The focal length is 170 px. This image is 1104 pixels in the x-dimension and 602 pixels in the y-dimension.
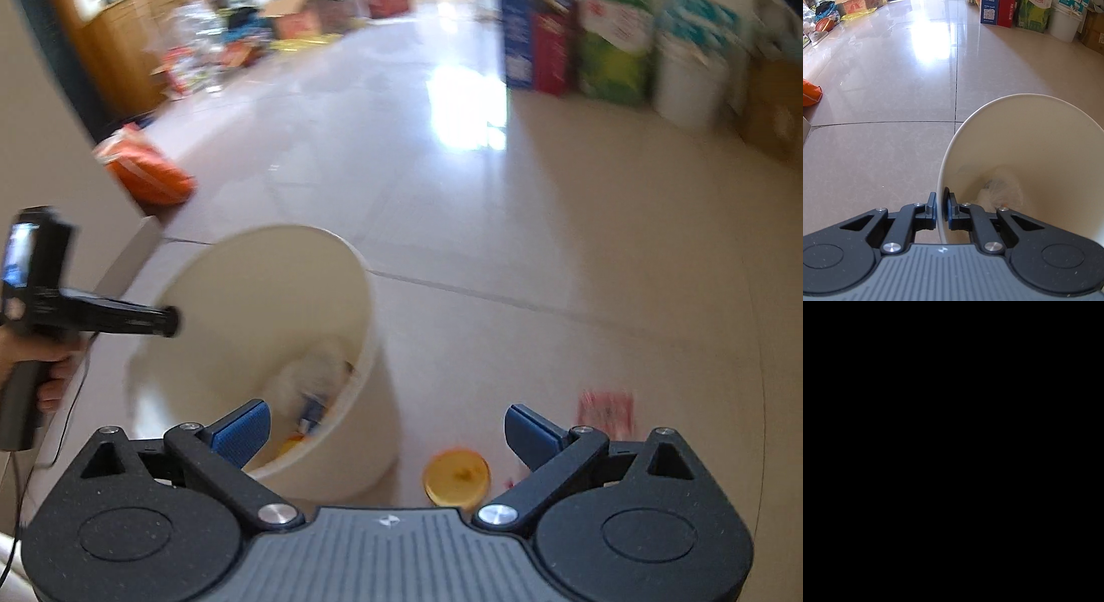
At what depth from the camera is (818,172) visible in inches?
16.78

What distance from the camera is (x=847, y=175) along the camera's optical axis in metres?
0.426

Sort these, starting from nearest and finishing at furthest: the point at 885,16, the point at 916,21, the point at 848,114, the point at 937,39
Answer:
the point at 848,114 → the point at 937,39 → the point at 916,21 → the point at 885,16

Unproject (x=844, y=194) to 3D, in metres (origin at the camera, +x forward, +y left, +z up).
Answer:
(0.399, 0.300, -0.121)

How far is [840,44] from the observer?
0.863 meters

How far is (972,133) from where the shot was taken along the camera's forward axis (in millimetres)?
182

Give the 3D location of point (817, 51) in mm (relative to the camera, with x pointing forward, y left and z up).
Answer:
(889, 1072, 819)

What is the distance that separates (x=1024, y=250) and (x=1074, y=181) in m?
0.218

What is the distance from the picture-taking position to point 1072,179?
0.212 metres

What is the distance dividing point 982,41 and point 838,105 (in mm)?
735

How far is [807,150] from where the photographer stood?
465 mm

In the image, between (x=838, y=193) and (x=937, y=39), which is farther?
(x=937, y=39)

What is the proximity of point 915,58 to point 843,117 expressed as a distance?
1.303ft

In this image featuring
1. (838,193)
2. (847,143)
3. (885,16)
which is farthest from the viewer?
(885,16)

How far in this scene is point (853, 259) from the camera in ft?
0.152

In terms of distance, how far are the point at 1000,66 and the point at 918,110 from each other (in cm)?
39.6

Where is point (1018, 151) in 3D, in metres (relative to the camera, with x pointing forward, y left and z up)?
(0.243, -0.096, -0.001)

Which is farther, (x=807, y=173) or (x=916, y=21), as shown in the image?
(x=916, y=21)

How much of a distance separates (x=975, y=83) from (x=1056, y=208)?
50.0 centimetres

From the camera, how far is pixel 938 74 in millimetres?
615

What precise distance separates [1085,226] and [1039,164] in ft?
0.407

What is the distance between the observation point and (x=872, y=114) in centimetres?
52.7

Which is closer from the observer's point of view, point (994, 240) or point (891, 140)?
point (994, 240)
